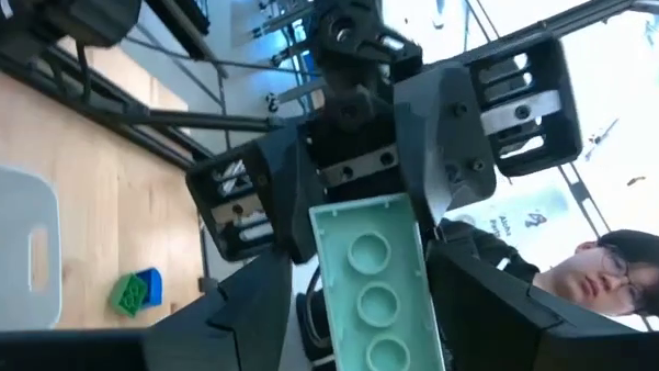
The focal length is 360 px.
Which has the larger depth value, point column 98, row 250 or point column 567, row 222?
Point column 567, row 222.
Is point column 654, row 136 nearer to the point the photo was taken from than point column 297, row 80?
Yep.
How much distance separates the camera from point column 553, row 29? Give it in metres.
0.57 metres.
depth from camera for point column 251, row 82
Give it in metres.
4.00 metres.
